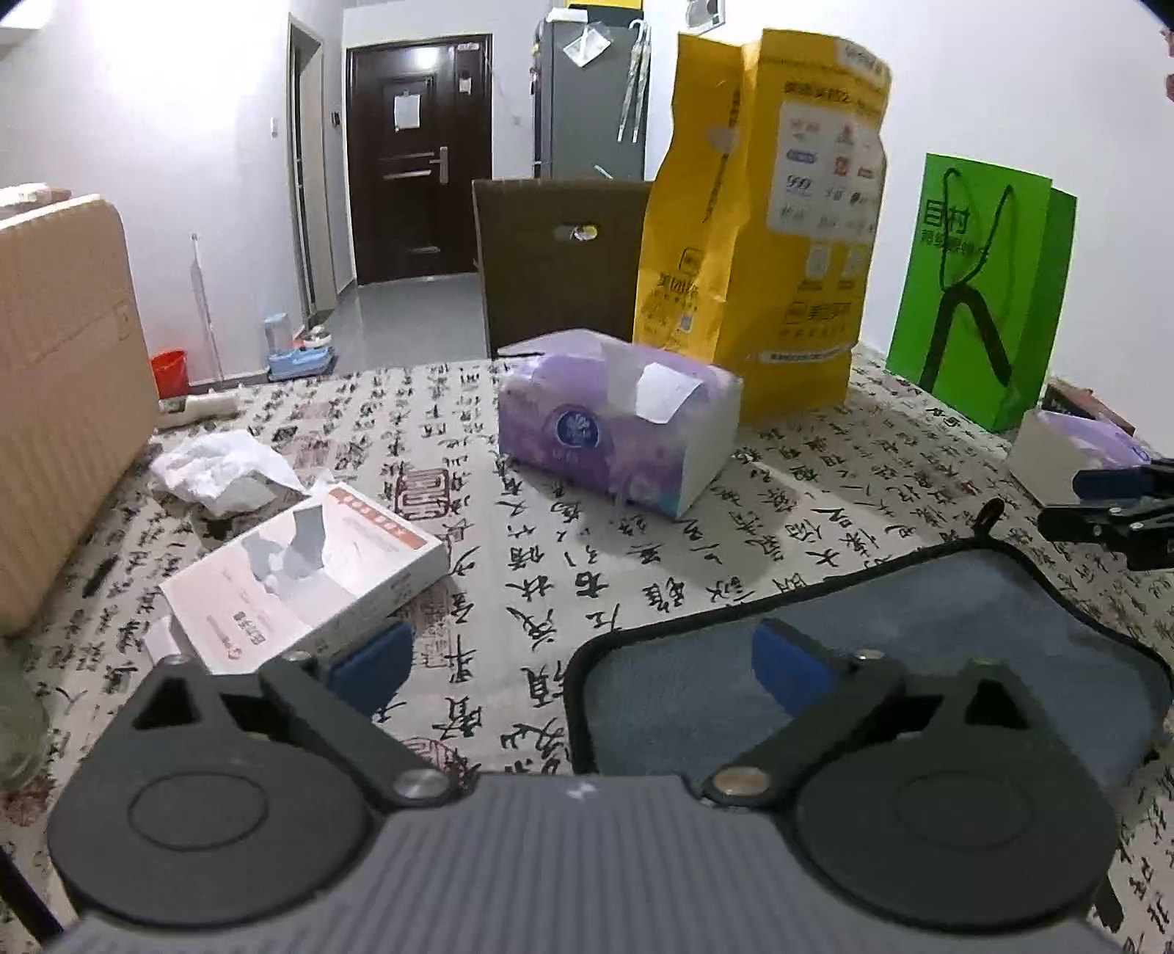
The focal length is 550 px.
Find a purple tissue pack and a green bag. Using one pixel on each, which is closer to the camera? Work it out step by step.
Purple tissue pack: at (633, 422), depth ≈ 29.1 cm
Green bag: at (992, 243), depth ≈ 38.9 cm
Compare the depths: 29.1 < 38.9
Closer: purple tissue pack
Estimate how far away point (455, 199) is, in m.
3.846
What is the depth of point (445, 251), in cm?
404.6
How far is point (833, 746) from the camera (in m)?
0.064
